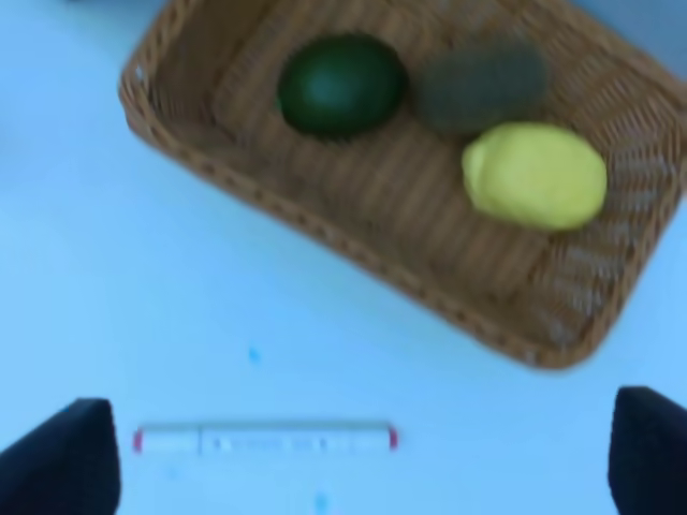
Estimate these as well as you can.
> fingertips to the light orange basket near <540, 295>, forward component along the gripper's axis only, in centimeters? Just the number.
27.3
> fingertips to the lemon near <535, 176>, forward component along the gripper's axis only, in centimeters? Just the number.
25.8
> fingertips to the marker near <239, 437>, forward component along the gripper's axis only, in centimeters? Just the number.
22.6
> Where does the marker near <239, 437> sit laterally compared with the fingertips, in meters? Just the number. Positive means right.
-0.066
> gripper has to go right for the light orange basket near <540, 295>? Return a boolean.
true
